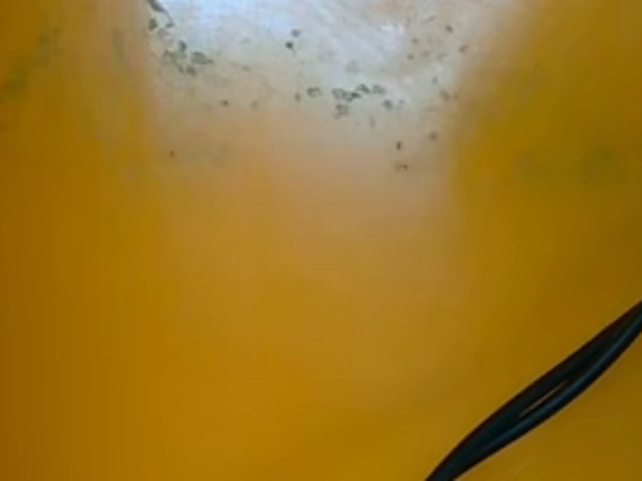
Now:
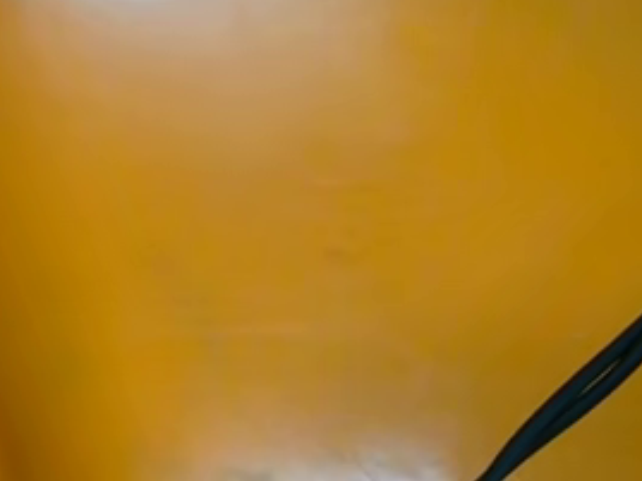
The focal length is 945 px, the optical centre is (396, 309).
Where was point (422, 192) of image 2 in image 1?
out of view
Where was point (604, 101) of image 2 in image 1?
out of view
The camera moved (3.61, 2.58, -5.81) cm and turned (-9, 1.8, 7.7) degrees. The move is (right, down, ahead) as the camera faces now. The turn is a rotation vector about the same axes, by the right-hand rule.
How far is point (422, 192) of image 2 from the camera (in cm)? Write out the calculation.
Match in image 1: out of view, so can't triangulate
Depth by eye ~ 16.0 cm
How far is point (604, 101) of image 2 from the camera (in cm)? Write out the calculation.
Match in image 1: out of view, so can't triangulate
Depth by eye ~ 15.1 cm
